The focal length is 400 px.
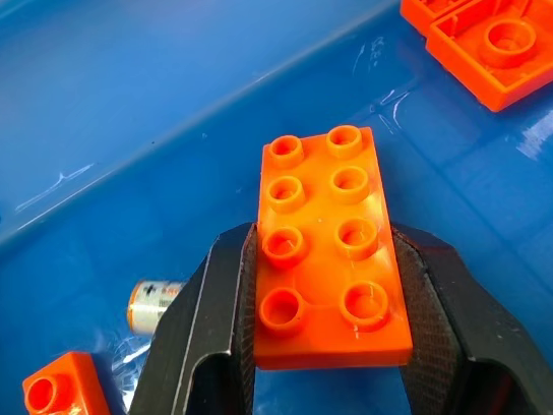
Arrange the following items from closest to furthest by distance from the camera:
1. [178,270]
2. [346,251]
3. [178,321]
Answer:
1. [178,321]
2. [346,251]
3. [178,270]

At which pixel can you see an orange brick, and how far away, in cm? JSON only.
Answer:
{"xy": [326, 257], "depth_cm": 8.9}

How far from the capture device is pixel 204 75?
126 millimetres

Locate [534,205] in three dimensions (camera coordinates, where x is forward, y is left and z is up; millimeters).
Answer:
(108, -67, 0)

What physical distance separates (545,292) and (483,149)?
0.136 feet

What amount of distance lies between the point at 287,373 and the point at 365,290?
0.029 m

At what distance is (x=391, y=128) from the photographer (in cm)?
12.2

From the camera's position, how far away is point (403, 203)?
10.9 cm

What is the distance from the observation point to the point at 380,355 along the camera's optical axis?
76mm

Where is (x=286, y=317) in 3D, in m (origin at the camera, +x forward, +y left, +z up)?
(0.083, -0.002, -0.023)

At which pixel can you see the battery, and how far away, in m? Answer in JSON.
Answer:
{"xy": [152, 303], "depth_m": 0.105}

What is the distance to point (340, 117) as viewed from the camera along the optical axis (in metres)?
0.125

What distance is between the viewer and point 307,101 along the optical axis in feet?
0.428

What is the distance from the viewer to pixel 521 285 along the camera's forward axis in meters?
0.099

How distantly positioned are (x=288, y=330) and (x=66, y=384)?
2.52 inches

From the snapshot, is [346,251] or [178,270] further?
[178,270]

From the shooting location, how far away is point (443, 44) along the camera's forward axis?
0.119 meters

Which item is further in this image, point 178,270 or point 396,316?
point 178,270

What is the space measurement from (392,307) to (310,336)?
1.7 centimetres
